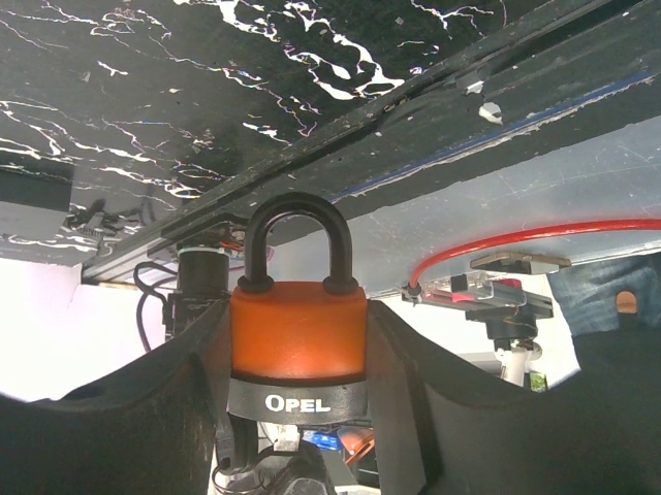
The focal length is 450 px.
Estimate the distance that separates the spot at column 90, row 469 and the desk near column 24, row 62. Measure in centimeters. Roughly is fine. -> 26 centimeters.
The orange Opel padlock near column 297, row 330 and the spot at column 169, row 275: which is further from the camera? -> The spot at column 169, row 275.
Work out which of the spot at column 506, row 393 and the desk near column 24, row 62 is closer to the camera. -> The spot at column 506, row 393.
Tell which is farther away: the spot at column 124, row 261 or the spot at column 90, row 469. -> The spot at column 124, row 261.
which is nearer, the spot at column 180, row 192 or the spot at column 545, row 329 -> The spot at column 180, row 192.
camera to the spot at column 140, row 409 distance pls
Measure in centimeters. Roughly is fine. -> 6 centimeters.
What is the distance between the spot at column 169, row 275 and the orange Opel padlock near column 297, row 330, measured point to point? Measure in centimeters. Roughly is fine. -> 58 centimeters.
